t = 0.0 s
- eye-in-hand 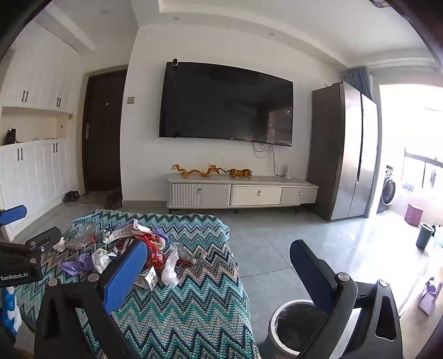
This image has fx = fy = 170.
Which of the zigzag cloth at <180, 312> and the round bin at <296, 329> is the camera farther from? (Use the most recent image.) The round bin.
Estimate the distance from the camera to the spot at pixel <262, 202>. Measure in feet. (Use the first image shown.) 6.1 ft.
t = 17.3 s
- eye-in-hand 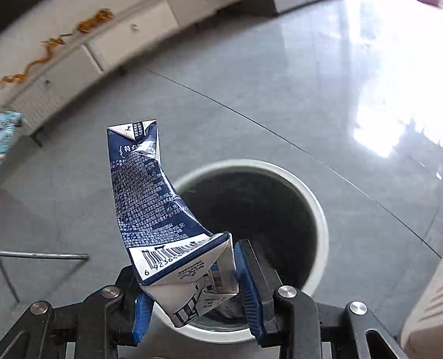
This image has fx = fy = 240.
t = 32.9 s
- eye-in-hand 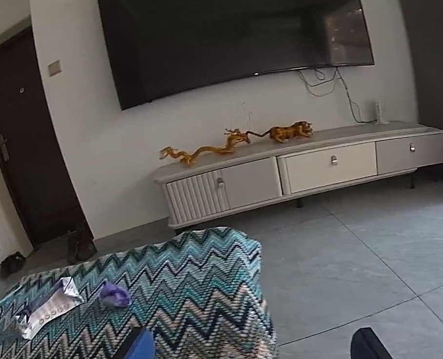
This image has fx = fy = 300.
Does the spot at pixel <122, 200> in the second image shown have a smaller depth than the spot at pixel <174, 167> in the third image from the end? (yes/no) Yes.
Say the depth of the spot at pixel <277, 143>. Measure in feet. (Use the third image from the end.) 6.3 ft.
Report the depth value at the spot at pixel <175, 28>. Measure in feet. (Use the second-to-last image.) 4.6 ft.
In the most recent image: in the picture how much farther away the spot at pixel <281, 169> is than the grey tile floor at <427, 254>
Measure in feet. 1.8 ft.
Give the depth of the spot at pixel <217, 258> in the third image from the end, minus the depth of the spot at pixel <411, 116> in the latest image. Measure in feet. -4.6 ft.
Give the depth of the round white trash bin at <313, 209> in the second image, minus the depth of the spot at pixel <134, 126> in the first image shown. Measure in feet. -4.4 ft.
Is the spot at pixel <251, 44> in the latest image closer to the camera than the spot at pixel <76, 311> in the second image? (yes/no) No.
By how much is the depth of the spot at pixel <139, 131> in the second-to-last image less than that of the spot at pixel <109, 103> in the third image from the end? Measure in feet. 5.8 ft.
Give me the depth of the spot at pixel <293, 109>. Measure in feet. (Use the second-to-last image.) 2.6 ft.
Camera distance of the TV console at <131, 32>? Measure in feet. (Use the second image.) 4.1 ft.
